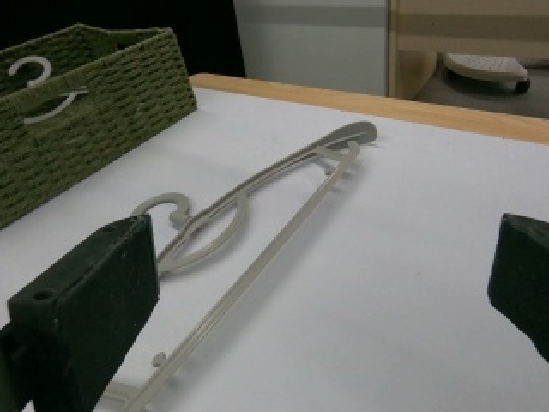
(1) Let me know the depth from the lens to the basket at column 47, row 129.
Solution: Roughly 17.0 inches
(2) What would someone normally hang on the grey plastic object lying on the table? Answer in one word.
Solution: Clothes
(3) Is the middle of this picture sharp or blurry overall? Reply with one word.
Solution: Sharp
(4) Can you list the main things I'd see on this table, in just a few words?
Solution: A green woven basket and a plastic hanger
